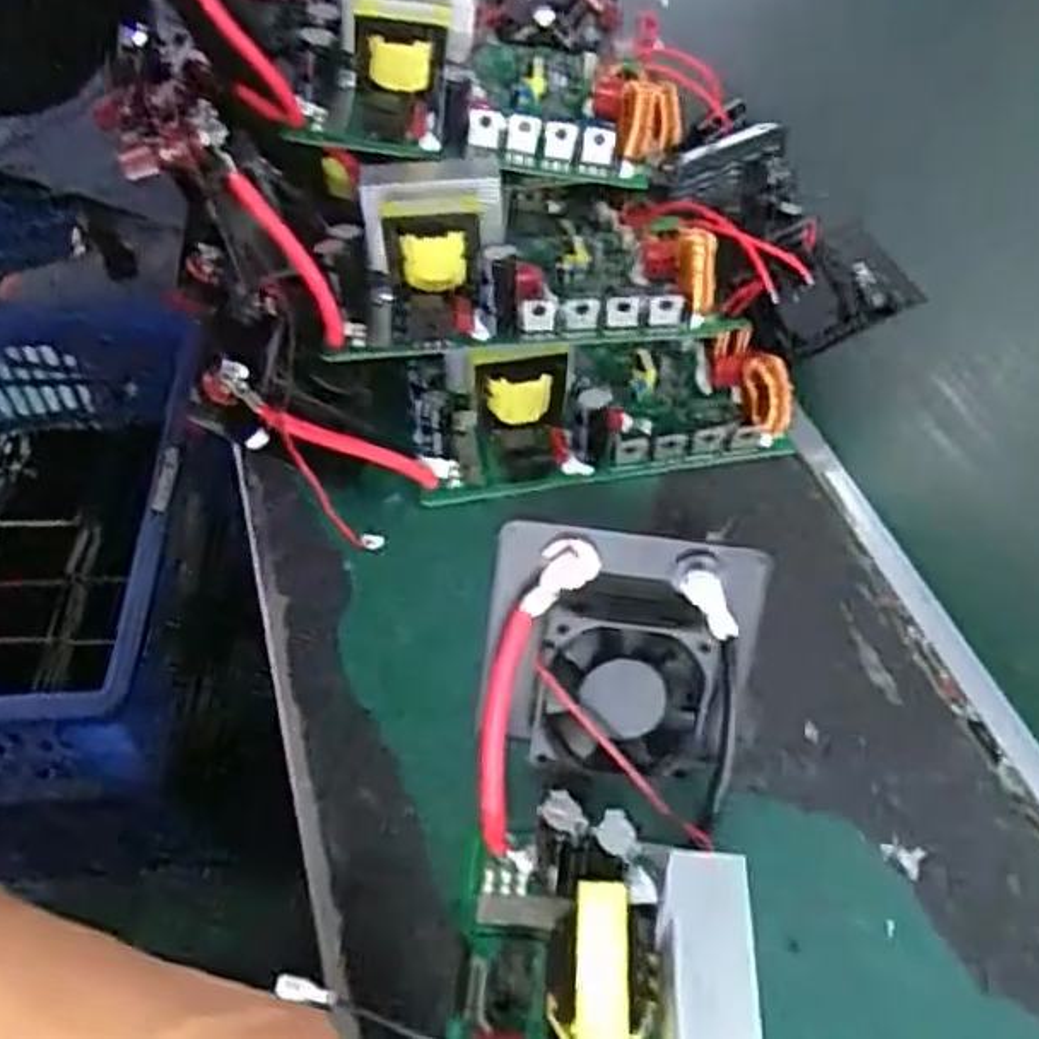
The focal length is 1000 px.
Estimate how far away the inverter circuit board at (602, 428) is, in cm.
50.5
